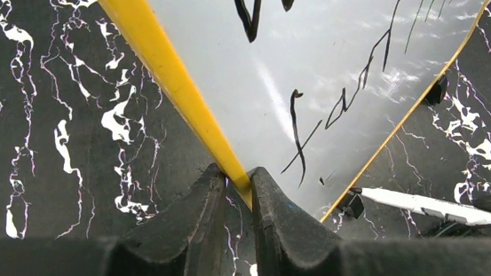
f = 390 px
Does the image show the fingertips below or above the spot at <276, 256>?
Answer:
Above.
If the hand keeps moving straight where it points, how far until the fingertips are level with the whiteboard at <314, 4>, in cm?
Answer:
Approx. 1.2 centimetres.
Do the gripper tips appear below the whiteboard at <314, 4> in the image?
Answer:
Yes.
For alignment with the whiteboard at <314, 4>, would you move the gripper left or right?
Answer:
Right.
